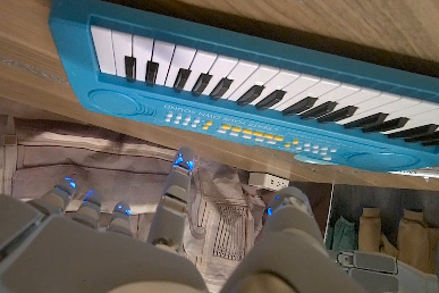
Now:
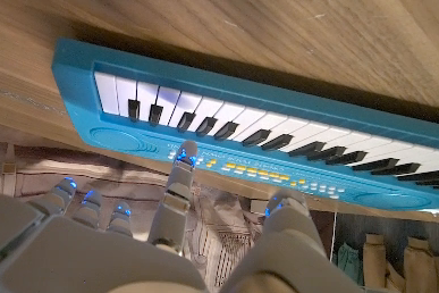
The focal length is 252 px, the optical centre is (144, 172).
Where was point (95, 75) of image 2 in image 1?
[92, 30]
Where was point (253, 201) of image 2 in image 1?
[251, 174]
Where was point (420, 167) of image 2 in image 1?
[408, 122]
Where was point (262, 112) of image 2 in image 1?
[255, 66]
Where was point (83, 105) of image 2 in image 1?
[81, 64]
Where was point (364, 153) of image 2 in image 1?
[354, 108]
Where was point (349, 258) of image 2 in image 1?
[346, 231]
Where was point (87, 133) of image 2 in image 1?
[86, 96]
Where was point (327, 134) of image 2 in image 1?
[318, 88]
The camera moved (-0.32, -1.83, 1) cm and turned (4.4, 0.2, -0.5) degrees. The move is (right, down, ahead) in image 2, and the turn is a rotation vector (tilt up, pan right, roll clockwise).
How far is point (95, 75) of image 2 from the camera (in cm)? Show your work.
Same point in image 1: (92, 30)
Lens distortion: small, but non-square pixels can throw off triangulation
Depth ≈ 18.5 cm
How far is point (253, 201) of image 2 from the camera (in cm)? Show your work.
Same point in image 1: (251, 174)
Lens distortion: small
With the camera's turn undone = (251, 174) rotated by (-4.4, -0.2, 0.5) degrees = (250, 194)
Disparity in y = 194 − 201 = -7 px, too small to triangulate
Depth ≈ 93.8 cm
